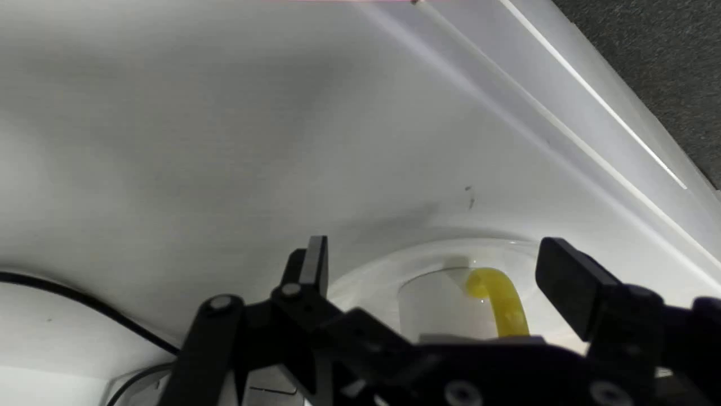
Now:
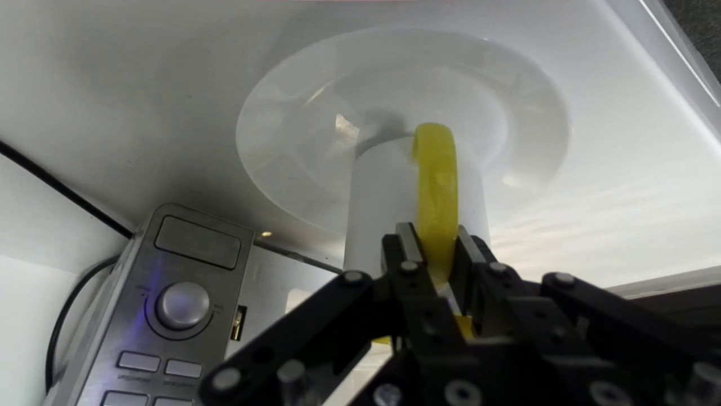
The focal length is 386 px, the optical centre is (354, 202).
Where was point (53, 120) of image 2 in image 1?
[141, 279]
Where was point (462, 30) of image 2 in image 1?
[511, 224]
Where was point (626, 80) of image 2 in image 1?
[635, 247]
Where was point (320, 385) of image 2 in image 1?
on the gripper
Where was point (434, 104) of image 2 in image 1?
[482, 264]
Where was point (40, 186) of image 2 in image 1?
[105, 321]
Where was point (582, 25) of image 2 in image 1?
[603, 221]
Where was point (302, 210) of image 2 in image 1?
hidden
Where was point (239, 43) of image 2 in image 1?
[328, 234]
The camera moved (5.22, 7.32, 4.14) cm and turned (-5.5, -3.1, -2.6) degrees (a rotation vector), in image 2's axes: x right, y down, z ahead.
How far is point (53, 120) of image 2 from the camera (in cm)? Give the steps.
Match in image 1: (141, 279)
Lens distortion: small
Without the rotation = (141, 279) rotated by (5.5, 3.1, 2.6) degrees = (168, 231)
Shift in x = 168 - 53 = 115 px
Pixels from centre = 168 - 354 = -186 px
Depth = (focal length · move right - pixels from centre · move ahead) / shift = (386 · 5.22 - (-186) · 4.14) / 115 = (2014.92 - (-770.04)) / 115 = 2784.96 / 115 = 24.2 cm
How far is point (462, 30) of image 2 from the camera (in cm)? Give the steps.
Match in image 1: (511, 224)
Lens distortion: small
Without the rotation = (511, 224) rotated by (5.5, 3.1, 2.6) degrees = (535, 195)
Shift in y = 195 - 30 = 165 px
Pixels from centre = 195 - 202 = -7 px
Depth = (focal length · move down - pixels from centre · move ahead) / shift = (386 · 7.32 - (-7) · 4.14) / 165 = (2825.52 - (-28.98)) / 165 = 2854.5 / 165 = 17.3 cm
